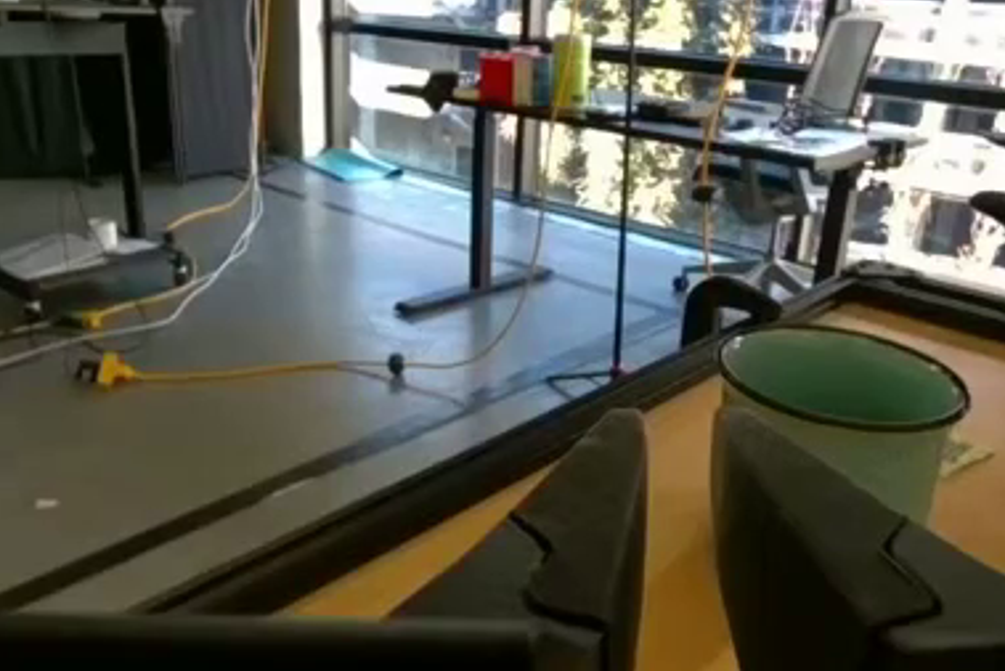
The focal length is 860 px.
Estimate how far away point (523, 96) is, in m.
2.46
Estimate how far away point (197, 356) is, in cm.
260.2
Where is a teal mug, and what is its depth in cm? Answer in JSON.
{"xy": [826, 367], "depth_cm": 42.5}
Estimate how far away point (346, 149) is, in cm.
508.4
